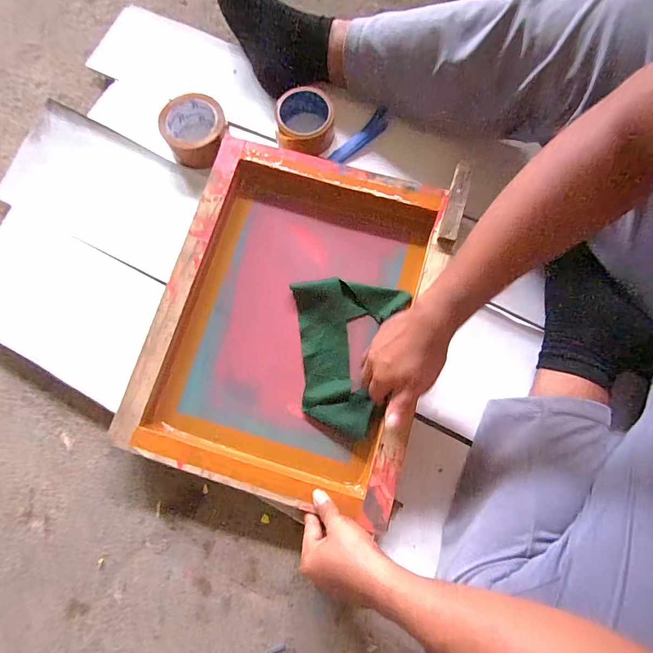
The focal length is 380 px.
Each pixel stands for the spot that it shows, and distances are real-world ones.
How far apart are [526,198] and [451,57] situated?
26.0 cm

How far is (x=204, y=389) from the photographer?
0.516 m

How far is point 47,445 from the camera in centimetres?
54.5

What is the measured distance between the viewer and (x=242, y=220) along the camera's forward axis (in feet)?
1.860

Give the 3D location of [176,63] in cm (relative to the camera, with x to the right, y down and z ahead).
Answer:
(-25.2, -44.2, 63.4)

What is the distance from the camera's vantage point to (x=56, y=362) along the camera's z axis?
1.767 ft

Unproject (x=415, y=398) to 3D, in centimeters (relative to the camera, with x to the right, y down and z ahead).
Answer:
(10.0, 8.2, 42.8)

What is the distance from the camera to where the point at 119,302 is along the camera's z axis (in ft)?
1.858

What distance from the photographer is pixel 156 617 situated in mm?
503

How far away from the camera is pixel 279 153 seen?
0.557 meters

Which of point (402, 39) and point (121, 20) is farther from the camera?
point (121, 20)

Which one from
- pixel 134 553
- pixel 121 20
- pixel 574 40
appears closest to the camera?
pixel 574 40

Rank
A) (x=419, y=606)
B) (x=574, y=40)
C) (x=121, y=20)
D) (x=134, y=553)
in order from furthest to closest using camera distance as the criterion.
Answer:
(x=121, y=20) > (x=134, y=553) > (x=574, y=40) > (x=419, y=606)

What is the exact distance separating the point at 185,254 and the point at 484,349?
44.7 cm

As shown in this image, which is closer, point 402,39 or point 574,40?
point 574,40

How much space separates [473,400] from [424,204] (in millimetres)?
288

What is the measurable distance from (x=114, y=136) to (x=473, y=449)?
0.712m

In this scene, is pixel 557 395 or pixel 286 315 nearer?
pixel 557 395

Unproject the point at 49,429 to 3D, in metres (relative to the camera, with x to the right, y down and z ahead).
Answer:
(-0.402, 0.150, 0.547)

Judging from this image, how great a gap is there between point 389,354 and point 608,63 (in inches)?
16.04

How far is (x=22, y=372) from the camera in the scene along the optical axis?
1.842 ft

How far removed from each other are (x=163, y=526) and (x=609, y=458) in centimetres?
57.2

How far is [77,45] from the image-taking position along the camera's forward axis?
680 mm
